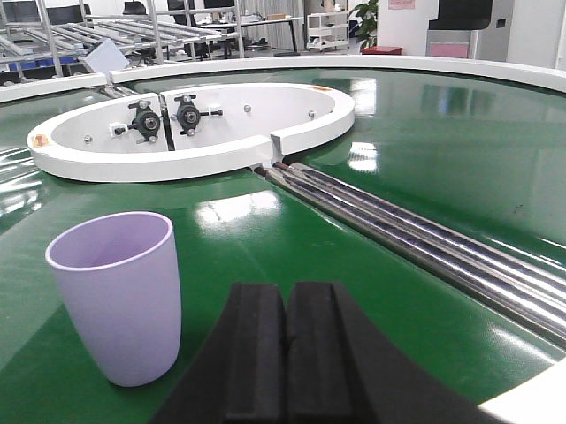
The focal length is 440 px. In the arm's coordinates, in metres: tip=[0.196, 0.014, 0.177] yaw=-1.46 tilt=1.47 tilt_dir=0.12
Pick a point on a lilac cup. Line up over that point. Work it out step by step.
Lilac cup: at (118, 294)
Spot straight below the gripper: (282, 307)
Gap right in the image ≈ -0.104 m
Gap up in the image ≈ 0.119 m
Image right, in the arm's axes = (cos(yaw), sin(yaw)) = (cos(-1.46), sin(-1.46)) = (0.111, -0.994)
Image up, in the arm's axes = (-sin(yaw), cos(yaw)) = (0.994, 0.111)
Move = gap right · image right + gap up · image up = -0.104 · (0.111, -0.994) + 0.119 · (0.994, 0.111) = (0.107, 0.117) m
Goal = tip + move = (0.196, 0.014) + (0.107, 0.117) = (0.303, 0.131) m
Distance to move = √(0.107² + 0.117²) = 0.159 m
Lined up before the move (within 0.02 m)? 0.159 ≥ 0.02, so no
